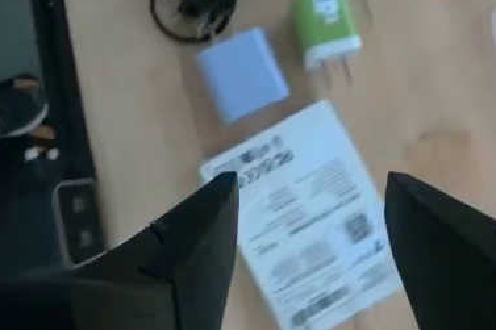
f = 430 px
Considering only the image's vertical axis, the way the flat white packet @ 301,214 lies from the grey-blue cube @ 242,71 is down.
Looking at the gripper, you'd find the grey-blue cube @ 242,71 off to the left in this shot.
